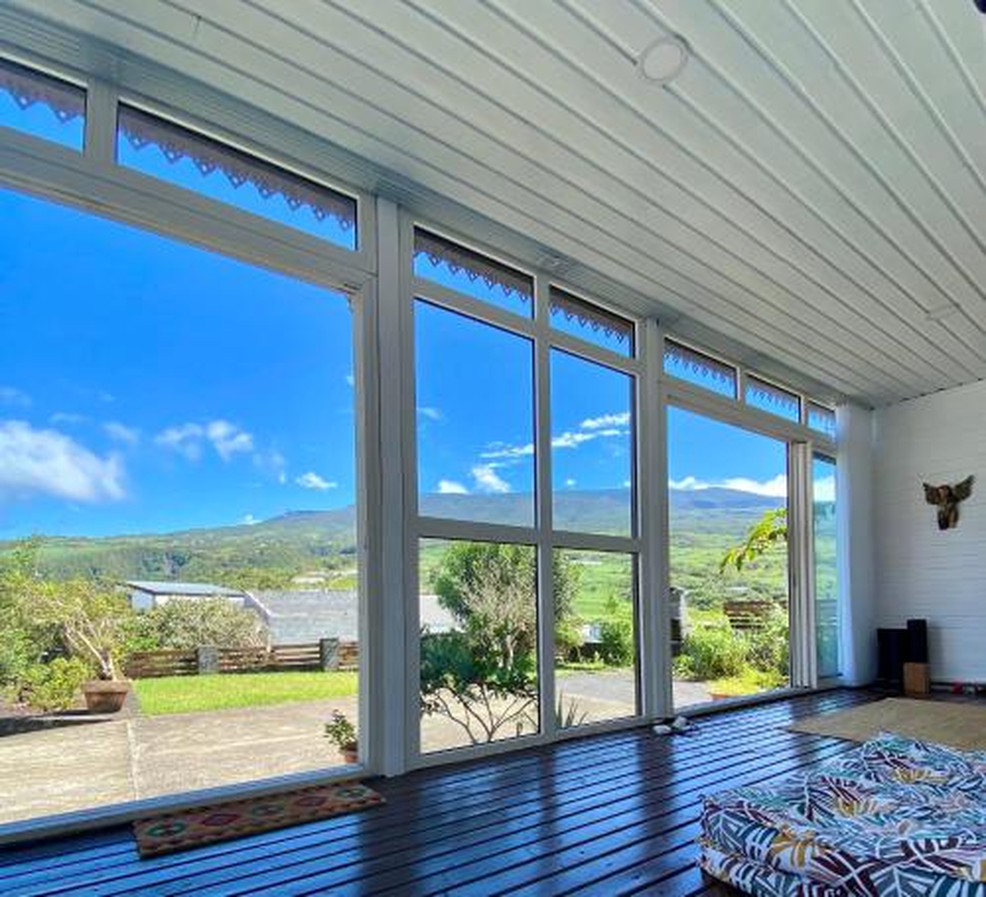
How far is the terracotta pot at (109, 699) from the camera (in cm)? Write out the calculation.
Opposite edges: (82, 691), (129, 691)
Real span ≈ 21.8 cm
Span in the image = 129 − 82 = 47 px
Focal length ≈ 770 px
Distance from the camera = focal length × real span / span in the image = 770 × 21.8 / 47 = 357.1 cm
